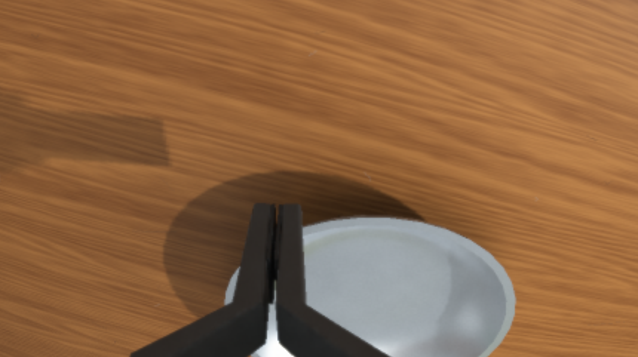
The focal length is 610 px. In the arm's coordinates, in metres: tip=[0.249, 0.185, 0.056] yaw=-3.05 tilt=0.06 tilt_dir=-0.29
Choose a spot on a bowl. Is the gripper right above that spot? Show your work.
Bowl: pixel (399, 295)
Spot straight below the gripper: (290, 153)
Gap right in the image ≈ 0.037 m
Gap up in the image ≈ -0.057 m
Image right, in the arm's axes = (cos(yaw), sin(yaw)) = (cos(-3.05), sin(-3.05)) = (-0.996, -0.091)
Image up, in the arm's axes = (-sin(yaw), cos(yaw)) = (0.091, -0.996)
Move = gap right × image right + gap up × image up = 0.037 × (-0.996, -0.091) + (-0.057) × (0.091, -0.996) = (-0.042, 0.053) m
New position = tip + move = (0.249, 0.185) + (-0.042, 0.053) = (0.207, 0.238) m
Length of the move = √((-0.042)² + 0.053²) = 0.068 m
Lined up (within 0.02 m)? 0.068 ≥ 0.02, so no
